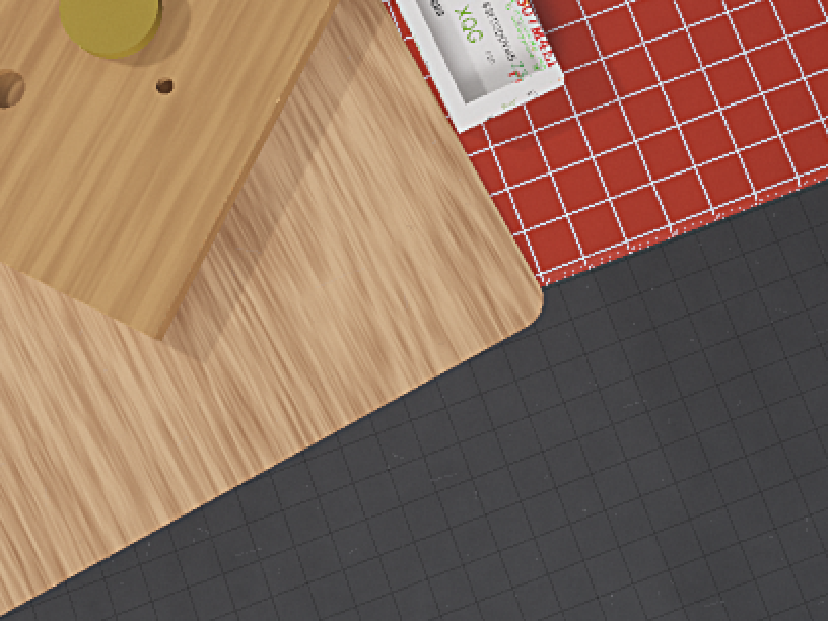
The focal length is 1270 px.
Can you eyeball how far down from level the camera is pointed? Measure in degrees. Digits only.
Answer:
84
